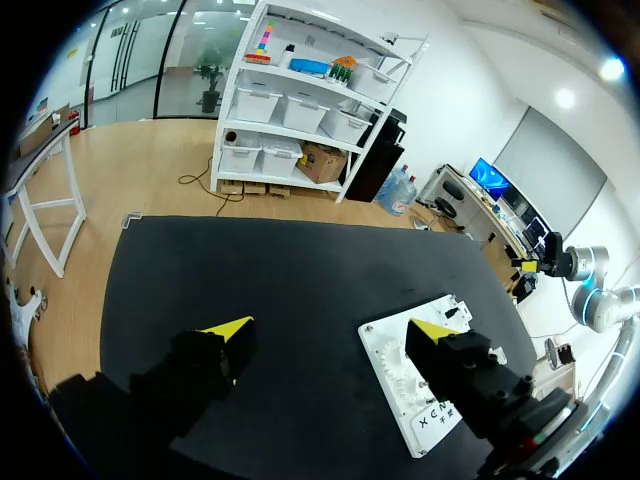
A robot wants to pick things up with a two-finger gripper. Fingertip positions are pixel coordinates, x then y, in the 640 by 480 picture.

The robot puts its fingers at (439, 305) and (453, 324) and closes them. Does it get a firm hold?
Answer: Yes

